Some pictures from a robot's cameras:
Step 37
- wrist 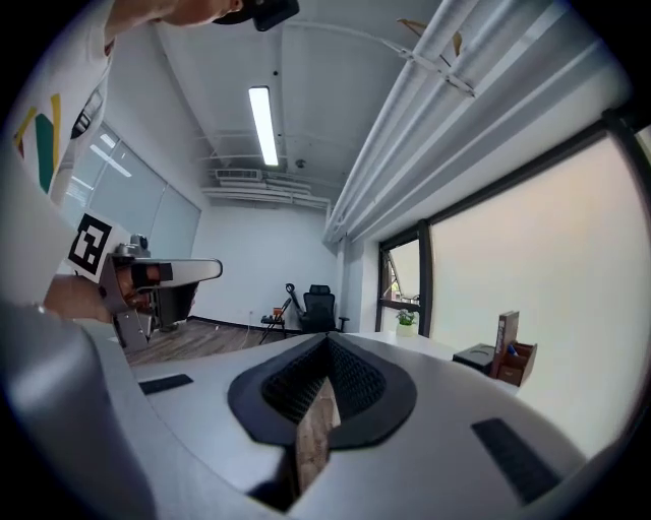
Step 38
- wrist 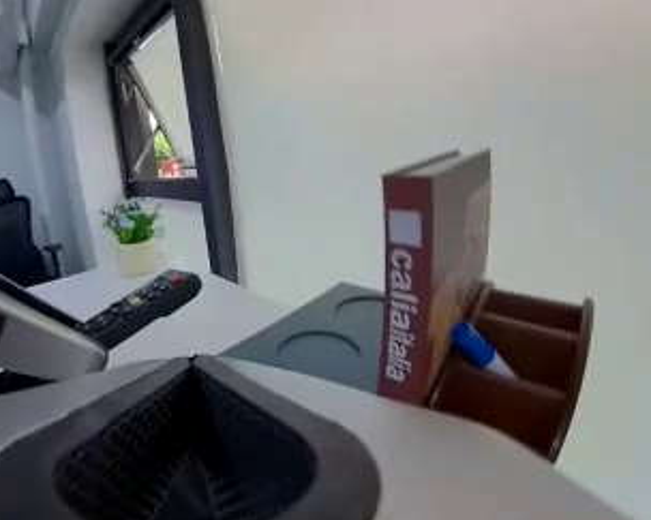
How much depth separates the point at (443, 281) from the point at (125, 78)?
approx. 113cm
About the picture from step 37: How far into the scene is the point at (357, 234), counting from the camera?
approx. 253cm
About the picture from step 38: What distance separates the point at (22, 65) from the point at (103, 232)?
approx. 135cm
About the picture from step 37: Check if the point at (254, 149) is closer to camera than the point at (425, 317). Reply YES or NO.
NO
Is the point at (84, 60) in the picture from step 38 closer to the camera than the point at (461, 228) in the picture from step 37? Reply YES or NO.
NO
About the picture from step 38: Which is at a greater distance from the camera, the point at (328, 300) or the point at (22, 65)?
the point at (22, 65)
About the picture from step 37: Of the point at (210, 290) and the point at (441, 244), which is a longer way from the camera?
the point at (210, 290)
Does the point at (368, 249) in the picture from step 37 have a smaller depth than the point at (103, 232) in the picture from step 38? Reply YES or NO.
NO
